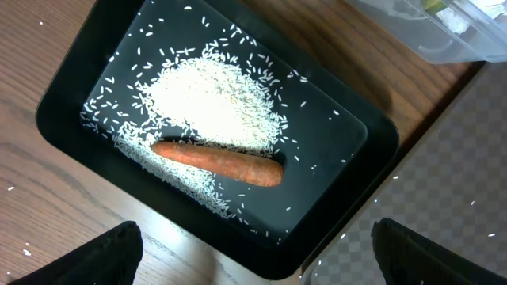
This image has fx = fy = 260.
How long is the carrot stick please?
It measures roughly 12.8 cm.

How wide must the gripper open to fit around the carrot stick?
2.2 cm or so.

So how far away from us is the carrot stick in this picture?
That's 24.1 cm.

